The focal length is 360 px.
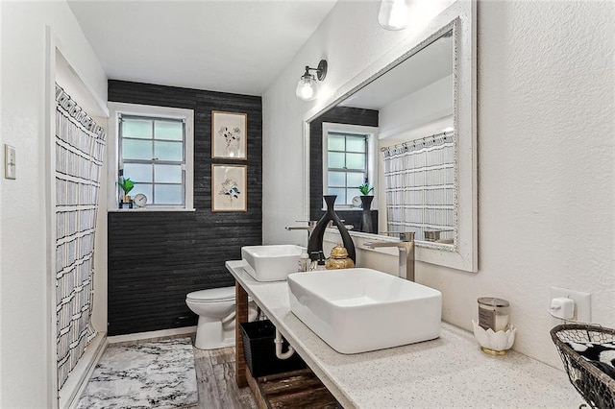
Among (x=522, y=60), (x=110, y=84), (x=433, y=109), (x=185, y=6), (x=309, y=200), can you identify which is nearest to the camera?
(x=522, y=60)

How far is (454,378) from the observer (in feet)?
2.81

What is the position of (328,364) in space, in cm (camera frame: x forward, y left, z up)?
(93, -5, -41)

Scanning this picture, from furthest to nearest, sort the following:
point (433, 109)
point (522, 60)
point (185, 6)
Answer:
1. point (185, 6)
2. point (433, 109)
3. point (522, 60)

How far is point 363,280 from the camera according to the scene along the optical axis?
152cm

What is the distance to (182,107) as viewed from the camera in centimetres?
353

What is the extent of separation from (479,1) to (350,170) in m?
0.99

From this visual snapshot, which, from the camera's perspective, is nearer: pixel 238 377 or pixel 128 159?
pixel 238 377

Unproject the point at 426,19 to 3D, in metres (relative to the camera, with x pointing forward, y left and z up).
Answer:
(1.36, -0.45, 0.70)

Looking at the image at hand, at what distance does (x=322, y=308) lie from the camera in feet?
3.46

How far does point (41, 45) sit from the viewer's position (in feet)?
5.52

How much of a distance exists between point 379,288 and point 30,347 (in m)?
1.50

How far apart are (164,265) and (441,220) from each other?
9.54 ft

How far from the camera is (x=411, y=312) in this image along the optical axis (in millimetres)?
1045

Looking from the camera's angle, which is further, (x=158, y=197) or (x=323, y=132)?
(x=158, y=197)

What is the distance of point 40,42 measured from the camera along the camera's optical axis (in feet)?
5.48

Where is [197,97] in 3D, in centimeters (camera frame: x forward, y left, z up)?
(359, 110, 107)

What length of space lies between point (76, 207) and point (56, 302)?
2.29 ft

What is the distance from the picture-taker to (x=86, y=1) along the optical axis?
2.06m

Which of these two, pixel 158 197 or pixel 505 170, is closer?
pixel 505 170

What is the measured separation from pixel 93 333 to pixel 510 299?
3.17m

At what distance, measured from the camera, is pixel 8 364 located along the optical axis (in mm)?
1321

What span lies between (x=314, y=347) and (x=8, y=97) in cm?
141
